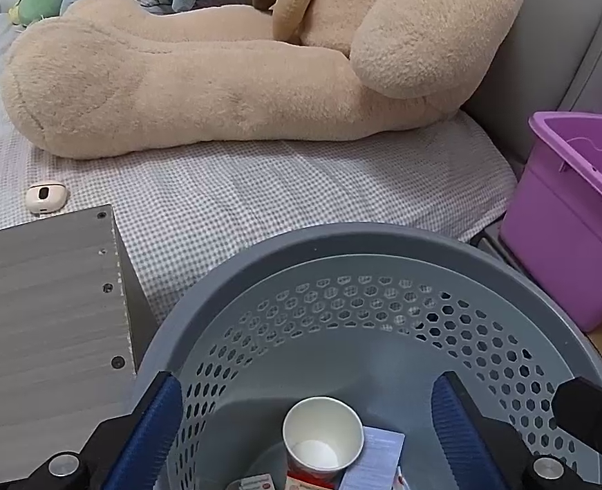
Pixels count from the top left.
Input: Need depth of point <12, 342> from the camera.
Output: Somewhere near 20.4 centimeters.
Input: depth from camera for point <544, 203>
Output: About 46.1 centimeters.
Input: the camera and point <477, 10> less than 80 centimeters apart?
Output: Yes.
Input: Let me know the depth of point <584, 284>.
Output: Point <584, 284> sits about 43.1 centimeters away.
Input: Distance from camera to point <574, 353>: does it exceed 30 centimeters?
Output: No.
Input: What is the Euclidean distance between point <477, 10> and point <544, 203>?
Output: Best guess: 24.6 centimeters.
